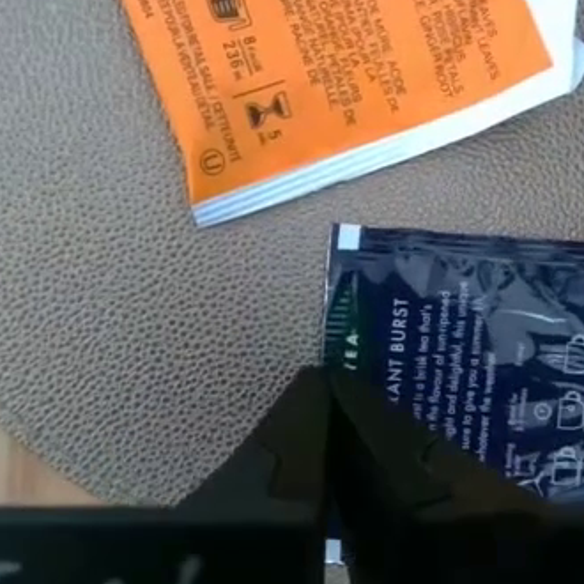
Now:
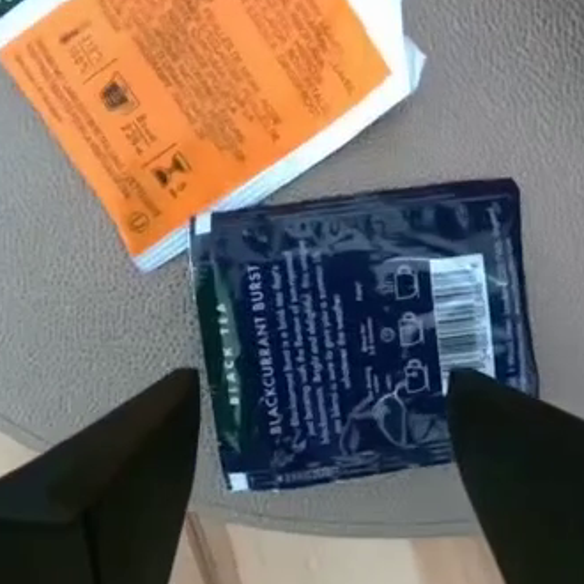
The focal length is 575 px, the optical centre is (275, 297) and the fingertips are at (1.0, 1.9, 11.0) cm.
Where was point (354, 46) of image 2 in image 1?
[511, 29]
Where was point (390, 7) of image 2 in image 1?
out of view
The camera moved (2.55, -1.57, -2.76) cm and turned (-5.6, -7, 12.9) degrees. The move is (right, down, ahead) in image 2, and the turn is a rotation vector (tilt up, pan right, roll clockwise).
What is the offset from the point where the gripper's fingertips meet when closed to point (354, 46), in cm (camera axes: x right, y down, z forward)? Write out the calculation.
In image 1: (511, 29)
Lens distortion: small
With the camera's turn undone = (511, 29) rotated by (5.6, 7, -12.9) degrees = (532, -121)
Disparity in x = 532 - 354 = 178 px
Pixels from centre = 532 - 275 = 257 px
Depth = (focal length * move right - pixels from centre * move ahead) / disparity = (575 * 2.55 - 257 * (-2.76)) / 178 = (1466.25 - (-709.32)) / 178 = 2175.57 / 178 = 12.2 cm
Right of the camera = (x - centre x) * depth / focal length = (354 - 275) * 12.2 / 575 = 1.7 cm
Down from the camera = (y - centre y) * depth / focal length = (46 - 297) * 12.2 / 575 = -5.3 cm
From the fingertips = (right, down, depth) - fingertips = (1.7, -5.3, 12.2) - (1.0, 1.9, 11.0) = (0.7, -7.2, 1.2) cm
Between the fingers? no
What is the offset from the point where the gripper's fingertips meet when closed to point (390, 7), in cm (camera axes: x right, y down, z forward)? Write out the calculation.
In image 1: out of view, so can't triangulate
Depth by eye ~ 12.1 cm
Right of the camera = (x - centre x) * depth / focal length = (390 - 275) * 12.1 / 575 = 2.4 cm
Down from the camera = (y - centre y) * depth / focal length = (7 - 297) * 12.1 / 575 = -6.1 cm
From the fingertips = (right, down, depth) - fingertips = (2.4, -6.1, 12.1) - (1.0, 1.9, 11.0) = (1.4, -8.0, 1.1) cm
Between the fingers? no
